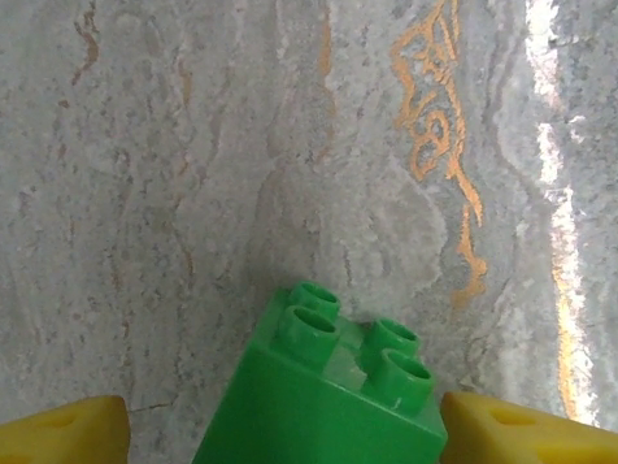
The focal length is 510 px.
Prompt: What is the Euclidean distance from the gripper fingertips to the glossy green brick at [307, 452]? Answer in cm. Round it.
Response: 2 centimetres

